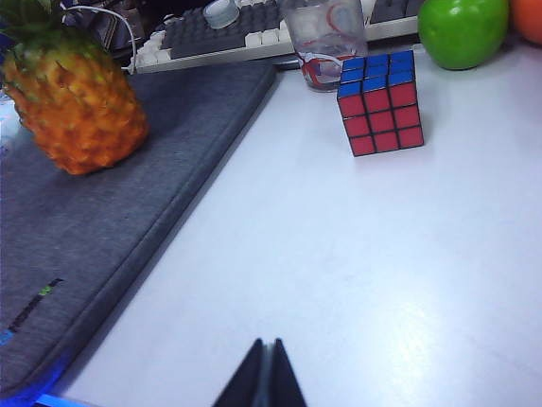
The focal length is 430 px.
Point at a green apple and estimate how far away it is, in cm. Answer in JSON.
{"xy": [463, 19], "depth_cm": 38.2}
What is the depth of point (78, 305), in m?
0.273
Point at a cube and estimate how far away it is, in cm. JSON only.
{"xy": [376, 99], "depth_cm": 32.3}
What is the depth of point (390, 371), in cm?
21.3
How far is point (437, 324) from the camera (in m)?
0.225
